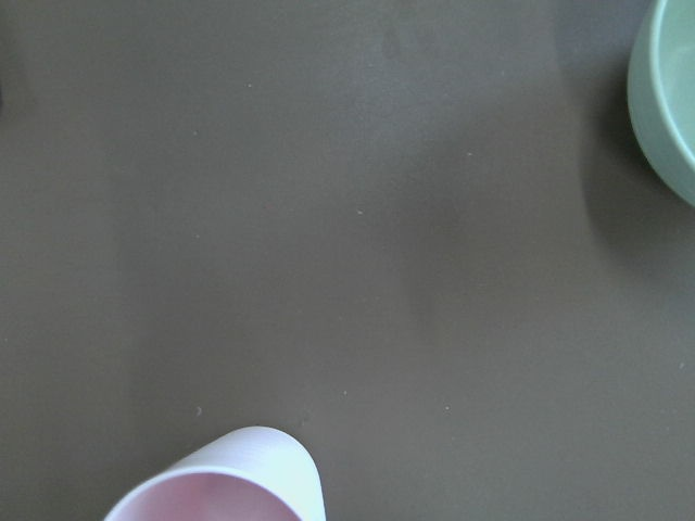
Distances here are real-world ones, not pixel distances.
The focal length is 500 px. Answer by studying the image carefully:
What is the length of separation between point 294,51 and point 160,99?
0.069m

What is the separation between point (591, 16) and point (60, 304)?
29.0cm

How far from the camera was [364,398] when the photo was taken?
23.4 centimetres

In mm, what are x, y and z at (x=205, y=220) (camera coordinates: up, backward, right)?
(18, -240, -68)

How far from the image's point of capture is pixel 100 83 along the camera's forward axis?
0.800 ft

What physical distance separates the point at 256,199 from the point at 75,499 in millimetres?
165

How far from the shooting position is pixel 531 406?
0.764 feet

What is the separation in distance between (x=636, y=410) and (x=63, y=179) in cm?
29.2

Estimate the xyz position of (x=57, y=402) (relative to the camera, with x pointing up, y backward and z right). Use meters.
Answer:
(-0.068, -0.236, -0.138)

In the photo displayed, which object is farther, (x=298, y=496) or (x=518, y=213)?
(x=518, y=213)

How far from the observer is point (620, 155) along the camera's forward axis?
238 millimetres

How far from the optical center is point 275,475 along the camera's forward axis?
0.549 ft

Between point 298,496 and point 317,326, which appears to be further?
point 317,326

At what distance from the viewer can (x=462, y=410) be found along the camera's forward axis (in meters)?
0.233

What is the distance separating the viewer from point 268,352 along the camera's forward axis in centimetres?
23.6

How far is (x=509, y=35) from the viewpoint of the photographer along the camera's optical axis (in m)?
0.242

